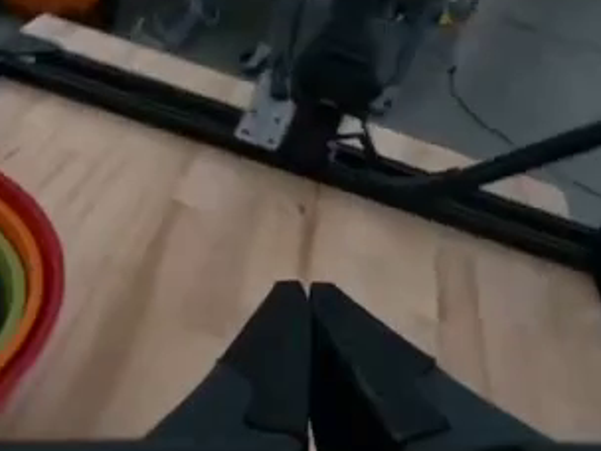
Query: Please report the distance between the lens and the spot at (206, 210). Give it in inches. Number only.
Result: 24.9
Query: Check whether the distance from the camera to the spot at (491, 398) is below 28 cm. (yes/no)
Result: No.
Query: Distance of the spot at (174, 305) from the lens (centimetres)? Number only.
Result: 52.6
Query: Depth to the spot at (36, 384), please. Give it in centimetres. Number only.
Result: 43.3
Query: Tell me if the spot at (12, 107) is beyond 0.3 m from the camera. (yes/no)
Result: Yes.
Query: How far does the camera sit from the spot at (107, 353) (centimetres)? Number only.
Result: 47.1
